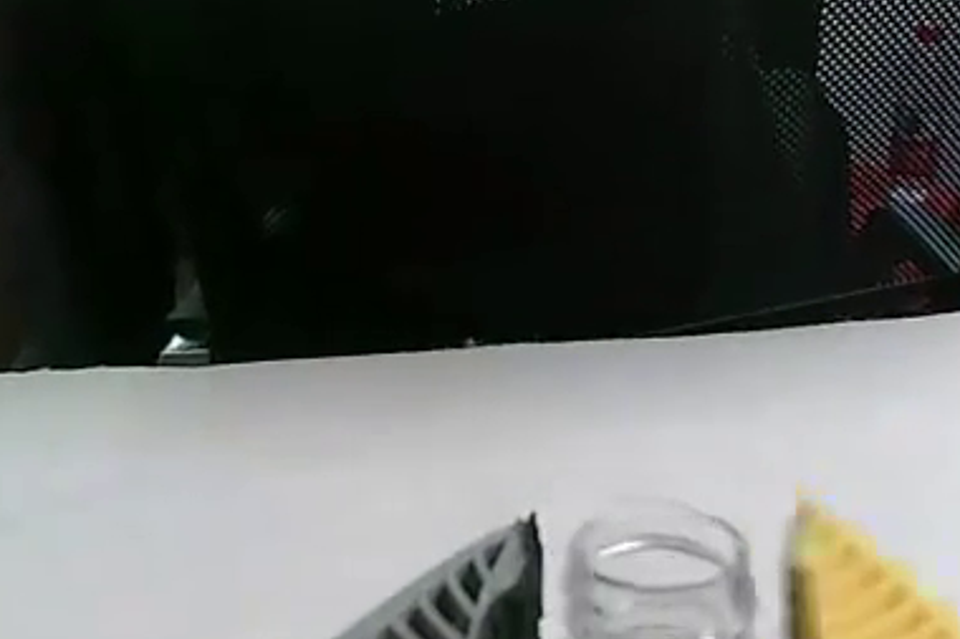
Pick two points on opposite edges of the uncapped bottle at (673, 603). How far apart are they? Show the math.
Real size ≈ 5.1 cm
Endpoints: (564, 603), (754, 603)
Apparent size = 754 - 564 = 190 px
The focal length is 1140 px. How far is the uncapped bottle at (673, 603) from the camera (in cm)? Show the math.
Depth = focal length * real size / apparent size = 1140 * 5.1 / 190 = 30.6 cm
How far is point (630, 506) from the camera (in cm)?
34.3
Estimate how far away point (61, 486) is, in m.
0.338
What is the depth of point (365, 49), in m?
0.479
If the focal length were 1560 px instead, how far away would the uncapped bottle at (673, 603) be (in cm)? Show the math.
Depth = focal length * real size / apparent size = 1560 * 5.1 / 190 = 41.9 cm
